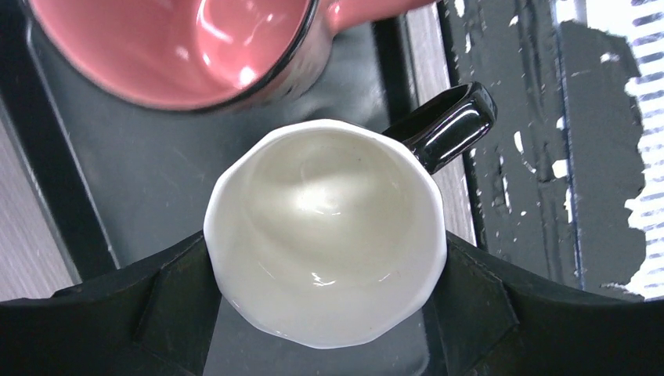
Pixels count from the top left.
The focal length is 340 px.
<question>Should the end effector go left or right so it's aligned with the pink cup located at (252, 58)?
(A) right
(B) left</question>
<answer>(B) left</answer>
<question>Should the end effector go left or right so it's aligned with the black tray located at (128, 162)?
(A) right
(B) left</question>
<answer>(B) left</answer>
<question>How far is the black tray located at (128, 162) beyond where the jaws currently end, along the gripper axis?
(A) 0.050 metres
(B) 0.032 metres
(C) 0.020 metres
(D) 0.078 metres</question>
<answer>(D) 0.078 metres</answer>
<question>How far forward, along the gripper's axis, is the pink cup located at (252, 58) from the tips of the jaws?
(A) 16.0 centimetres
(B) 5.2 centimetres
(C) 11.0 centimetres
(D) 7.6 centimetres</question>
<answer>(C) 11.0 centimetres</answer>
